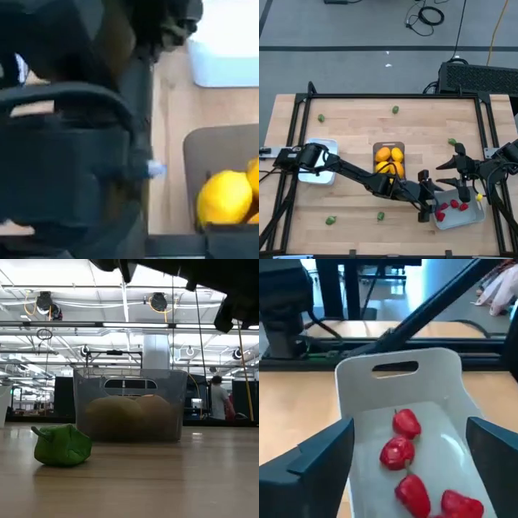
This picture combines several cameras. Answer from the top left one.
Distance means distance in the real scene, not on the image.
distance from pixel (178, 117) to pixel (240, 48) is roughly nineteen centimetres
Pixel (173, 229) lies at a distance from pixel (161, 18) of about twenty-four centimetres.
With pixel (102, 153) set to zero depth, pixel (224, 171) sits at twenty-four centimetres.
